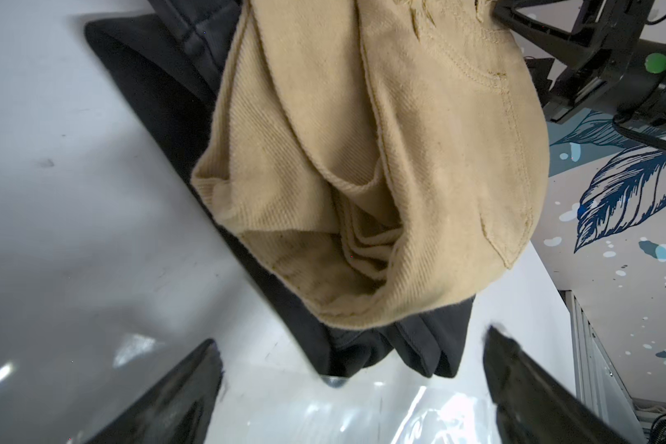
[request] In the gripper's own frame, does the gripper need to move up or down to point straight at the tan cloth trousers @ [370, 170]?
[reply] up
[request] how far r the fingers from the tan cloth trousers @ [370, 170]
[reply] about 6.3 centimetres
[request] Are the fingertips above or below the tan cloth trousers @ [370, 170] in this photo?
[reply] below
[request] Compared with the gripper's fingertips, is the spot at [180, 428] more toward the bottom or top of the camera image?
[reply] bottom
